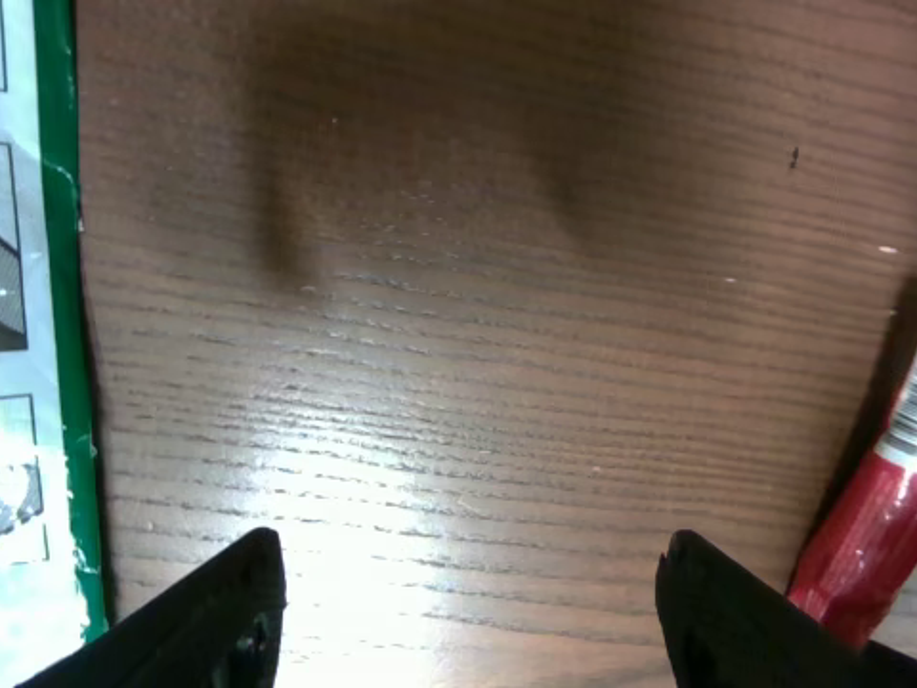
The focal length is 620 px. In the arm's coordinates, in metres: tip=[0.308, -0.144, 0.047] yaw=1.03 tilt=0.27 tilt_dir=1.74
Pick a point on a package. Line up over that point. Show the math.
Package: at (906, 494)
Going straight down, the gripper lands at: (413, 419)
Gap right in the picture ≈ 0.131 m
Gap up in the picture ≈ -0.024 m
Picture right, in the arm's axes = (cos(yaw), sin(yaw)) = (cos(1.03), sin(1.03)) = (0.515, 0.857)
Picture up, in the arm's axes = (-sin(yaw), cos(yaw)) = (-0.857, 0.515)
Move = gap right × picture right + gap up × picture up = 0.131 × (0.515, 0.857) + (-0.024) × (-0.857, 0.515) = (0.088, 0.100) m
Goal = tip + move = (0.308, -0.144) + (0.088, 0.100) = (0.396, -0.044) m
Length of the move = √(0.088² + 0.100²) = 0.133 m
Lined up to begin with (within 0.02 m)? 0.133 ≥ 0.02, so no
